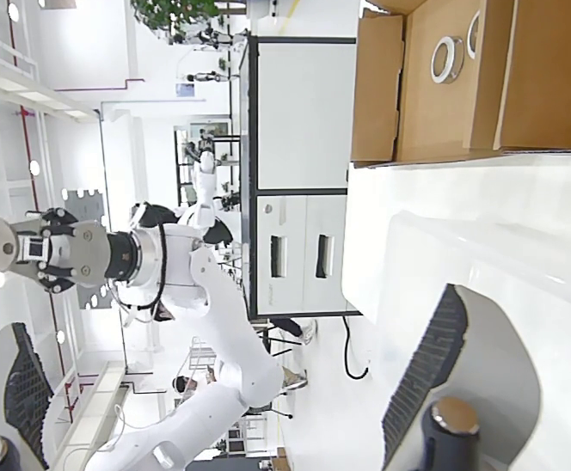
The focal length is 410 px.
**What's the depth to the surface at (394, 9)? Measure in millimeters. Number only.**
650

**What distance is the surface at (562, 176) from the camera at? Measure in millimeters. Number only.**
363

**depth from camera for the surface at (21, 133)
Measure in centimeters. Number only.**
595.0

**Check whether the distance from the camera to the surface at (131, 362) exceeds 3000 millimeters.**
yes

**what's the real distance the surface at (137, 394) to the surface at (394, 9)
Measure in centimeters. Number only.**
695.6

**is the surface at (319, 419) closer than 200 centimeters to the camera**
no

